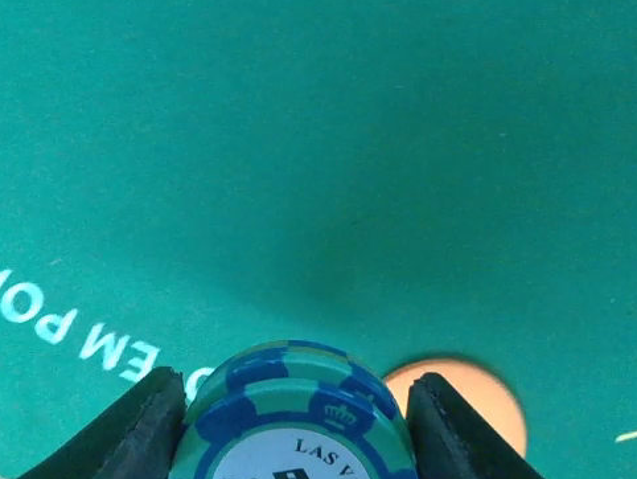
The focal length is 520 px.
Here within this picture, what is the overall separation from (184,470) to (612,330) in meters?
0.130

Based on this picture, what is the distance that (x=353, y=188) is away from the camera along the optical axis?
13.4 cm

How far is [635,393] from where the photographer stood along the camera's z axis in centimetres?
15.0

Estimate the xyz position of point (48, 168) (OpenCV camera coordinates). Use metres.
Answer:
(-0.069, -0.018, 0.127)

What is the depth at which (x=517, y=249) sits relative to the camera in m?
0.140

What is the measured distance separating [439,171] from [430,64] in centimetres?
2.7

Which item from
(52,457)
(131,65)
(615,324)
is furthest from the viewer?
(615,324)

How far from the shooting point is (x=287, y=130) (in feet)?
0.427

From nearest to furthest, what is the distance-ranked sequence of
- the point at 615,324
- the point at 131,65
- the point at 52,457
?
the point at 52,457 → the point at 131,65 → the point at 615,324

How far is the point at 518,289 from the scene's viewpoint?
142 millimetres

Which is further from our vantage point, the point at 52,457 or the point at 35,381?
the point at 35,381

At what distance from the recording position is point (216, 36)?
0.409 ft

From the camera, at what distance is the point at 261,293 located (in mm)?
137

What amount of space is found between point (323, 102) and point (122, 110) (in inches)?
1.99

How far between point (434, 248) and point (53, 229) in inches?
3.90

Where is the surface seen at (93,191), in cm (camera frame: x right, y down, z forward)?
(-5.8, -1.2, 12.9)

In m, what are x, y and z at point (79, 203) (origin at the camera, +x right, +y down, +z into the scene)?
(-0.061, -0.009, 0.129)

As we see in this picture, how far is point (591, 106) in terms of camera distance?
13.4 centimetres

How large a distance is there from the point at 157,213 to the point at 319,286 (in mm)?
46

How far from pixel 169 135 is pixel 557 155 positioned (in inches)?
3.93

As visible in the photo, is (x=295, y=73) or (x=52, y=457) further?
(x=295, y=73)

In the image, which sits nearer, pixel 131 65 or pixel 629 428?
pixel 131 65

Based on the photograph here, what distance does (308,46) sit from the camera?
127 mm
